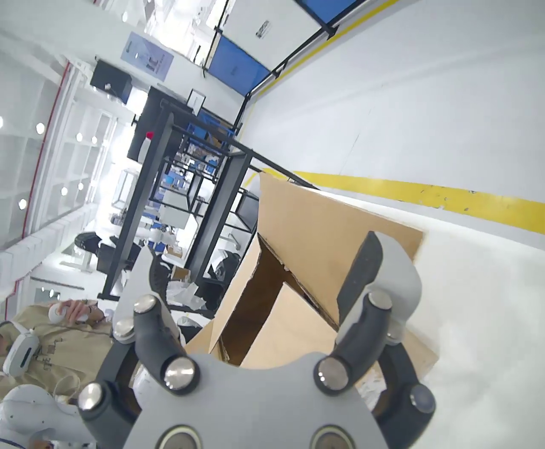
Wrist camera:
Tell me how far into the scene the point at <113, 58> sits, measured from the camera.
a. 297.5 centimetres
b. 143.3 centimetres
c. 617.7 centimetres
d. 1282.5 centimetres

a. 297.5 centimetres

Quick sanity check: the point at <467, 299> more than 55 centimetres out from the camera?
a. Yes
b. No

b. No

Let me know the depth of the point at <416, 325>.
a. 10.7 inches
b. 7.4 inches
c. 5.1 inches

a. 10.7 inches

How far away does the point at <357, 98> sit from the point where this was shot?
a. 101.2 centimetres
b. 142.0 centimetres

b. 142.0 centimetres

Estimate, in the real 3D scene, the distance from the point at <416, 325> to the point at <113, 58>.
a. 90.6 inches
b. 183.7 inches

b. 183.7 inches

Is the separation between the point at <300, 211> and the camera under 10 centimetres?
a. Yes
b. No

b. No

